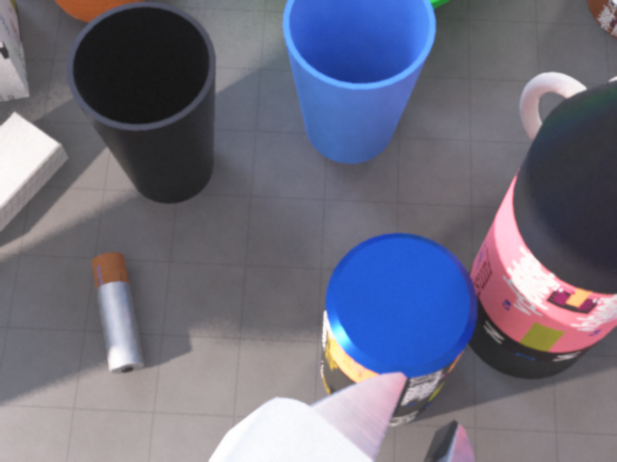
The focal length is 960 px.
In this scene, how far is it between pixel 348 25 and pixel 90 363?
0.24 metres

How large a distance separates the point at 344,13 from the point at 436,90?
9.2cm

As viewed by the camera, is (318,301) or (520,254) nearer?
(520,254)

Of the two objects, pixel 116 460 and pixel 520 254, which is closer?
pixel 520 254

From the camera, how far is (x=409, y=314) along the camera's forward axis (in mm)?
409

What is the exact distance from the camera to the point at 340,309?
0.41m

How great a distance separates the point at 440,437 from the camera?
365 millimetres

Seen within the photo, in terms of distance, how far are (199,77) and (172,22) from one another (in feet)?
0.12

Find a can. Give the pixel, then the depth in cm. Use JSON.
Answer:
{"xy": [397, 317], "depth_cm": 40.9}

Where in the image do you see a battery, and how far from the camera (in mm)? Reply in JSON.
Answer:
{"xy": [117, 313], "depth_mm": 517}

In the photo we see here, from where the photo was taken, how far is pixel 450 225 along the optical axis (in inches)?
21.91

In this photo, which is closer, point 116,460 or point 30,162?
point 116,460

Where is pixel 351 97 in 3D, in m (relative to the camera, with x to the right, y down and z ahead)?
(0.021, -0.067, 0.478)

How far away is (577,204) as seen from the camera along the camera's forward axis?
345 millimetres

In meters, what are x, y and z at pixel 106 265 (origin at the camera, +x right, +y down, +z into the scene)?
(-0.111, 0.019, 0.527)

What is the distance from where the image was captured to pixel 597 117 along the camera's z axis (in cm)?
33.3

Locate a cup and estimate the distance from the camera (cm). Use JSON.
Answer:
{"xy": [147, 87], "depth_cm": 53.5}

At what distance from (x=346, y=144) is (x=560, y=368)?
16.9 cm

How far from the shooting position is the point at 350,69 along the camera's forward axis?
572 millimetres

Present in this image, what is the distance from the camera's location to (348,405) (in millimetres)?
332
